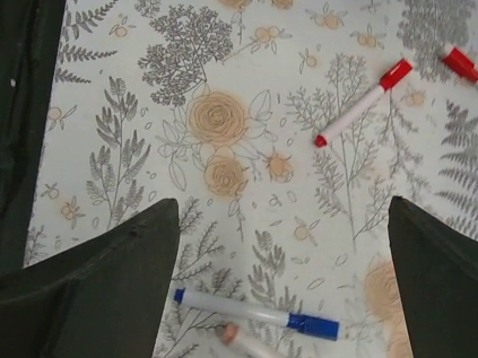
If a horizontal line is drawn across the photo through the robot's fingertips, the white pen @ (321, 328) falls below it.
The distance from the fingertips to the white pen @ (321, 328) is 6.2 in.
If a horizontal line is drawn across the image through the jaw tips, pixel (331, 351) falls below it.
